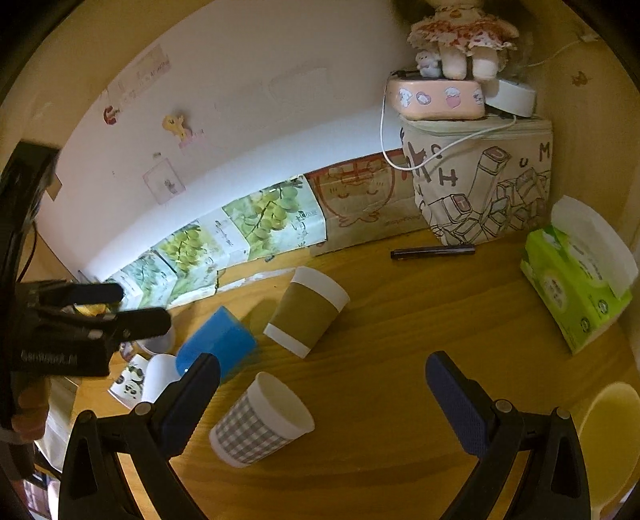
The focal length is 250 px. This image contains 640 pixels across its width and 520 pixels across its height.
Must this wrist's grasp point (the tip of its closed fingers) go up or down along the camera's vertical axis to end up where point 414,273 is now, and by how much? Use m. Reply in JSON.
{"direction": "up", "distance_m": 0.048}

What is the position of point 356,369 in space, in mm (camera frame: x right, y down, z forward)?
(33, 89, 243)

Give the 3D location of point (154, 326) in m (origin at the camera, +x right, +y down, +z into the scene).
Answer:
(-0.100, 0.026, 0.118)

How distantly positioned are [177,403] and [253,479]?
202 mm

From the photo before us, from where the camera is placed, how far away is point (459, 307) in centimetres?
24.5

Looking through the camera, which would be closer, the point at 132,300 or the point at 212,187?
the point at 212,187

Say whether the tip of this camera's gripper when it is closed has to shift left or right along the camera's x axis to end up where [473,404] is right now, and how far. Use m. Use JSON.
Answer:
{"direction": "right", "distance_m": 0.051}

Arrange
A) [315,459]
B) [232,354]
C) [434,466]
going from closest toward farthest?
[434,466]
[315,459]
[232,354]

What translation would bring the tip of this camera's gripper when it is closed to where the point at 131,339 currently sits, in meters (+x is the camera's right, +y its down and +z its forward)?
(-0.105, -0.006, -0.028)

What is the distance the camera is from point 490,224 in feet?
0.86

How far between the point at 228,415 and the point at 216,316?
127mm

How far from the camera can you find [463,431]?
6.8 cm

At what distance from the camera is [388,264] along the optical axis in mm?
323

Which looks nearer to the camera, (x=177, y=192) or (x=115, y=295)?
(x=115, y=295)

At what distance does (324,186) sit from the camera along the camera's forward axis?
0.38 m

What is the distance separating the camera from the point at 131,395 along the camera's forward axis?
0.26 metres

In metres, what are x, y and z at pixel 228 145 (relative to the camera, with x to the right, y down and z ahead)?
(-0.146, -0.210, 0.315)

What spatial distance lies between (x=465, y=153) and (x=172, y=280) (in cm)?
61.0

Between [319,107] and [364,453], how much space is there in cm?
41.5

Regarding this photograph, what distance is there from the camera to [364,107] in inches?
11.12

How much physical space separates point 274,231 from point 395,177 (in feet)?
0.77

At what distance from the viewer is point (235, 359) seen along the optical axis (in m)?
0.28

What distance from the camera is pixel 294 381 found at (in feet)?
0.84

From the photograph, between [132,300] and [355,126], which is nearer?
[355,126]

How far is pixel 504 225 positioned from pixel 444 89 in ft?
0.63

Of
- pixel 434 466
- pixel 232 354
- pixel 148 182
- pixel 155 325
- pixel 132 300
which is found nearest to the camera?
pixel 155 325

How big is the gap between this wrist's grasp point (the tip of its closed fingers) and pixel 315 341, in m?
0.13
